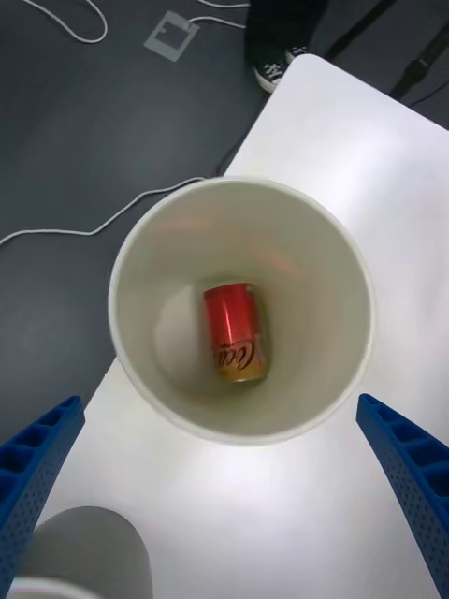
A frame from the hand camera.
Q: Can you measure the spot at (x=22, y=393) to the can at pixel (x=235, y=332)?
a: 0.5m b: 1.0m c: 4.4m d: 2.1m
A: b: 1.0m
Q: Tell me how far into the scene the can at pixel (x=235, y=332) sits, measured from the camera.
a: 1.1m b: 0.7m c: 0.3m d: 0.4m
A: d: 0.4m
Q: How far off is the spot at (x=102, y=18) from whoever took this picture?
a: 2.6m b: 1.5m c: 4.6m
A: b: 1.5m
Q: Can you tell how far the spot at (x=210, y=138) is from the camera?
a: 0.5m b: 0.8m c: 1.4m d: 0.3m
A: c: 1.4m
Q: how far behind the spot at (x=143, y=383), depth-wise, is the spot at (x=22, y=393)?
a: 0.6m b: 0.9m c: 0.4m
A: b: 0.9m
